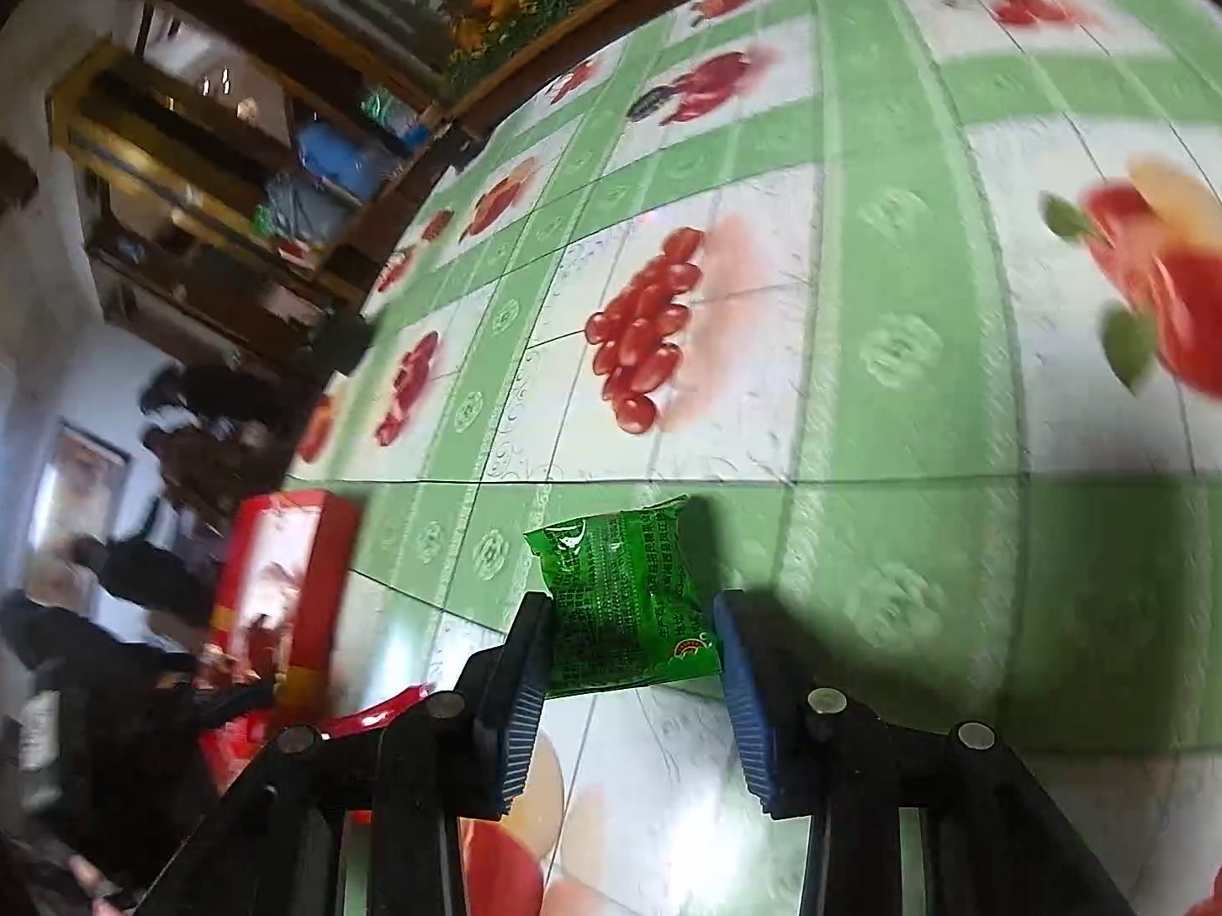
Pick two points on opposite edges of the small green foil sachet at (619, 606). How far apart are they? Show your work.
Real size ≈ 4.1 cm
Endpoints: (601, 515), (635, 685)
Size in the image = sqrt((635 - 601)^2 + (685 - 515)^2) = 173 px
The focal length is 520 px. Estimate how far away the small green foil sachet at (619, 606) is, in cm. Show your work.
Depth = focal length * real size / size in the image = 520 * 4.1 / 173 = 12.3 cm
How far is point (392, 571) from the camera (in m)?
0.243
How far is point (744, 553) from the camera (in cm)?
13.0
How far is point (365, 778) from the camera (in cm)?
6.3
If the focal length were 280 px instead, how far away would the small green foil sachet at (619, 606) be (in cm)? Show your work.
Depth = focal length * real size / size in the image = 280 * 4.1 / 173 = 6.6 cm
